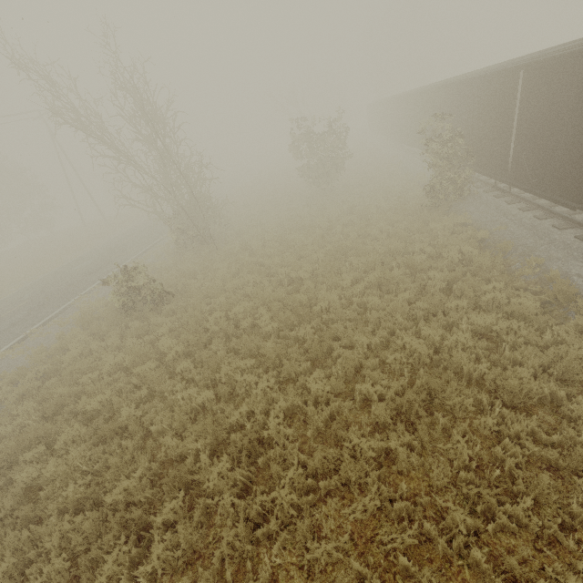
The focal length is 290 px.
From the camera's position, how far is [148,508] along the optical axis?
16.8ft

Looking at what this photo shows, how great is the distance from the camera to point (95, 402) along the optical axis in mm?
7473

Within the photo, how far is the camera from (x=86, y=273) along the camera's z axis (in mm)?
18453

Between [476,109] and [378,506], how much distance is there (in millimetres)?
15187

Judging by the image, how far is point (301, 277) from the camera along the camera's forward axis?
36.6 feet

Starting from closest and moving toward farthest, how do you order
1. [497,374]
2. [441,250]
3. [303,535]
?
1. [303,535]
2. [497,374]
3. [441,250]

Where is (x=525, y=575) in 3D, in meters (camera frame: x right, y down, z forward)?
(2.89, 3.52, 3.61)

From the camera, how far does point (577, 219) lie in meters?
9.25

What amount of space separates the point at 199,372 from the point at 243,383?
5.58ft

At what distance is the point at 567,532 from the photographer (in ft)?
13.0

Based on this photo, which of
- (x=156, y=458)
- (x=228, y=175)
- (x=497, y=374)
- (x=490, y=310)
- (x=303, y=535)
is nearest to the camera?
(x=303, y=535)

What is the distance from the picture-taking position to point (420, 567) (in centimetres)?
370

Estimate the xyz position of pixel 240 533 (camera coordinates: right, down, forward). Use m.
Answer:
(-0.76, 3.66, 4.41)

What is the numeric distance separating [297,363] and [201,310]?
17.3ft

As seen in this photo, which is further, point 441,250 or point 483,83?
point 483,83

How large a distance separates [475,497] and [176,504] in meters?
4.72

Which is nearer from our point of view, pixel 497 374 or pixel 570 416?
pixel 570 416

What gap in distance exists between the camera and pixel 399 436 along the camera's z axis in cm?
558

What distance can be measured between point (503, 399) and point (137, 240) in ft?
81.2

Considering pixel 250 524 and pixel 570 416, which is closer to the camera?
pixel 250 524

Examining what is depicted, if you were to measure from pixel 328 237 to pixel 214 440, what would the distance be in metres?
10.7

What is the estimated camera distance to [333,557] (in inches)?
159
